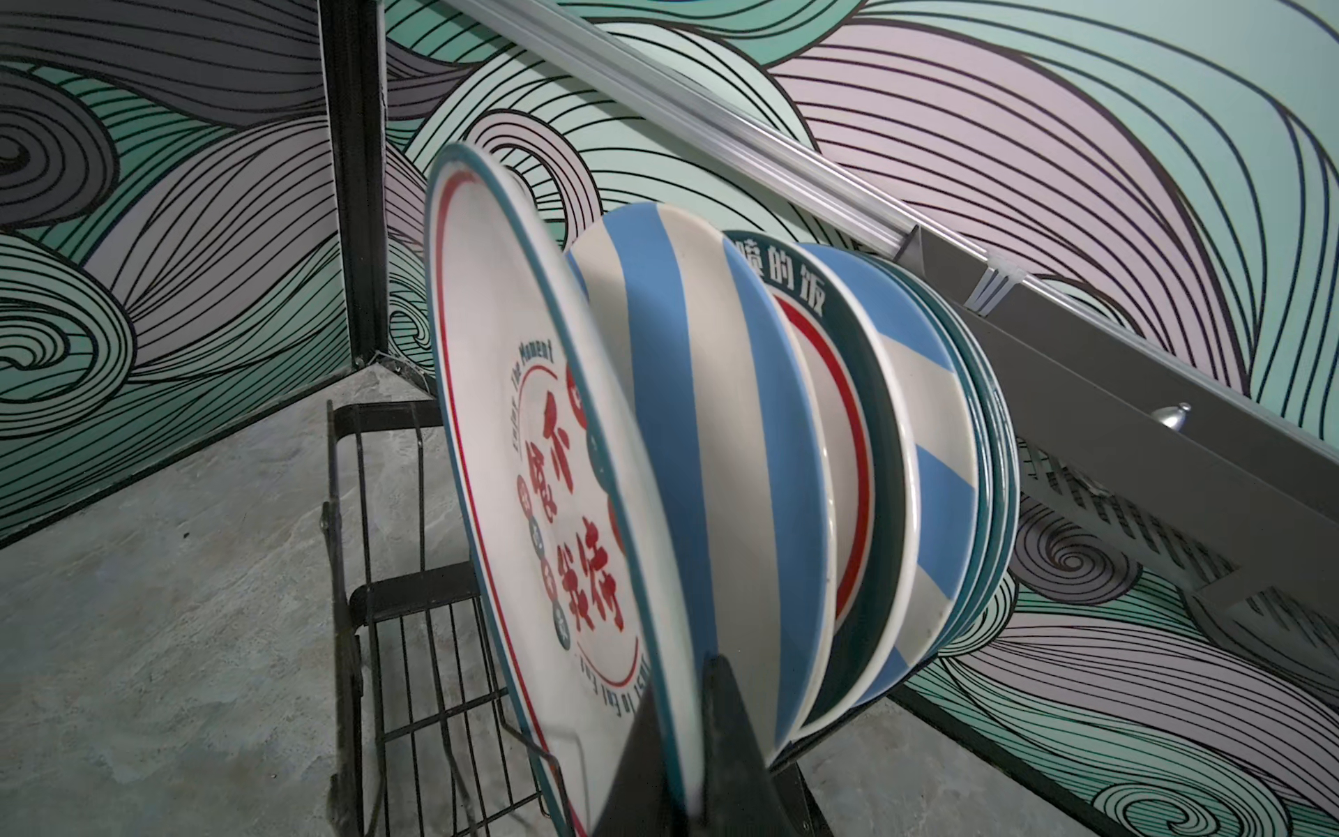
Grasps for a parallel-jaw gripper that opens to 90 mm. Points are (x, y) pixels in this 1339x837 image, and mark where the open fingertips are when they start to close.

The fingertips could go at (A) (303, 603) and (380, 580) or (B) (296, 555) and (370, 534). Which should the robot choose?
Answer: B

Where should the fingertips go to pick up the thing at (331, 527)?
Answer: [[296, 550], [370, 531]]

